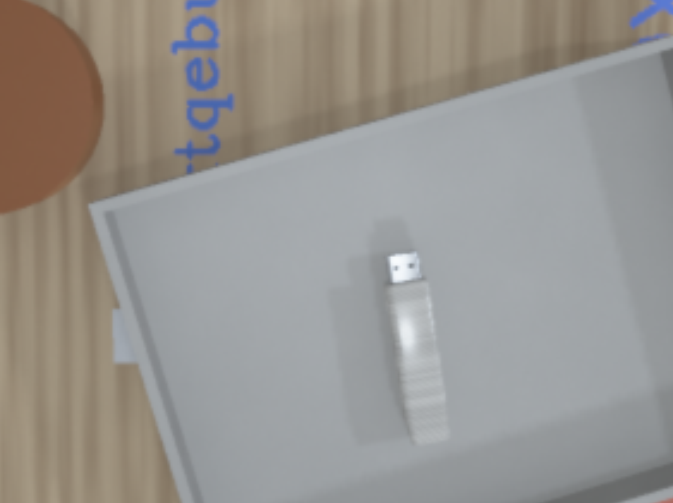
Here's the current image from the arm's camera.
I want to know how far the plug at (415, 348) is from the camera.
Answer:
23.1 cm.
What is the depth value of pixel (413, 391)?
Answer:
23.2 cm.
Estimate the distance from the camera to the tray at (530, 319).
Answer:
23.9 cm.
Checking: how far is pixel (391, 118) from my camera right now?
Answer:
21.8 cm.
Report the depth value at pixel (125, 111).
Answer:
22.8 cm.
